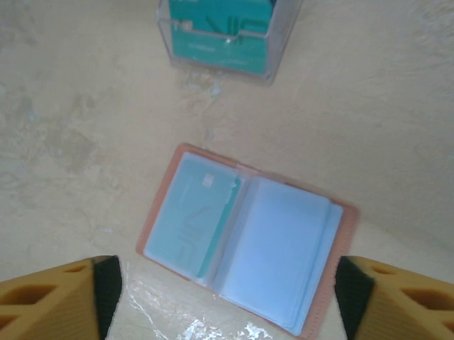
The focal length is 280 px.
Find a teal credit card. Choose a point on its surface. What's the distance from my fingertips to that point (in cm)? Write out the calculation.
Where the fingertips would meet: at (227, 268), depth ~ 9.4 cm
Teal credit card: at (203, 188), depth ~ 23.5 cm
Ahead = object depth - fingertip depth = 23.5 - 9.4 = 14.1 cm
Right of the fingertips ~ -1.9 cm
Down from the fingertips ~ -1.7 cm
Distance = sqrt(ahead**2 + right**2 + down**2) = sqrt(14.1**2 + (-1.9)**2 + (-1.7)**2) = 14.3 cm
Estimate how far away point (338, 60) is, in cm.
23.4
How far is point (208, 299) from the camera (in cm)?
22.5
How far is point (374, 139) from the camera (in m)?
0.214
